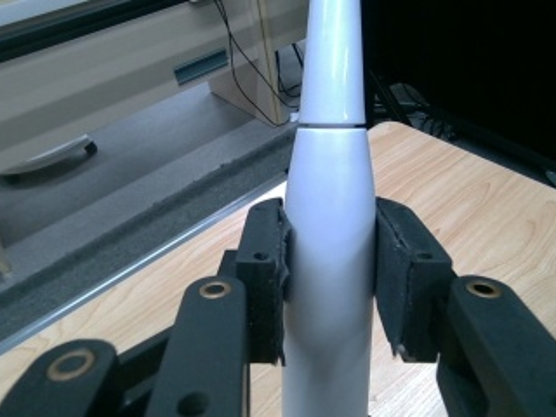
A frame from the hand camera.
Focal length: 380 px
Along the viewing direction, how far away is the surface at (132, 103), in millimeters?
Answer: 1254 millimeters.
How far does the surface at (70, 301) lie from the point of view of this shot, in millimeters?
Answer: 1144 millimeters.
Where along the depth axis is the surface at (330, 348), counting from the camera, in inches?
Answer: 3.7 inches.
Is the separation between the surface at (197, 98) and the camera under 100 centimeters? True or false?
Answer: False.
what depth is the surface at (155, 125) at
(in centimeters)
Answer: 181.4 centimeters.
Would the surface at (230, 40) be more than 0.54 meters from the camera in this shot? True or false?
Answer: True.
